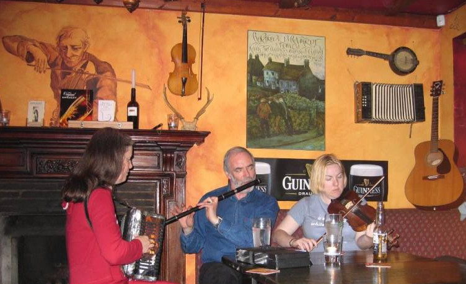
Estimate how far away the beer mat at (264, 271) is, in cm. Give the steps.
Edges: (245, 271), (280, 271)
Real size ≈ 16.1 cm
Apparent size = 280 − 245 = 35 px
Focal length ≈ 450 px
Depth = focal length × real size / apparent size = 450 × 16.1 / 35 = 207.0 cm
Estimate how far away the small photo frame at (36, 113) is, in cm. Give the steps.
Edges: (35, 100), (35, 126)
Real size ≈ 22.8 cm
Apparent size = 126 − 100 = 26 px
Depth = focal length × real size / apparent size = 450 × 22.8 / 26 = 394.6 cm
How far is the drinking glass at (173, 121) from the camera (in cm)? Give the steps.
Edges: (173, 113), (173, 130)
Real size ≈ 15.0 cm
Apparent size = 130 − 113 = 17 px
Depth = focal length × real size / apparent size = 450 × 15.0 / 17 = 397.1 cm
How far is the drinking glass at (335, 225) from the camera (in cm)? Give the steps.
Edges: (334, 213), (334, 235)
Real size ≈ 11.3 cm
Apparent size = 235 − 213 = 22 px
Depth = focal length × real size / apparent size = 450 × 11.3 / 22 = 231.1 cm
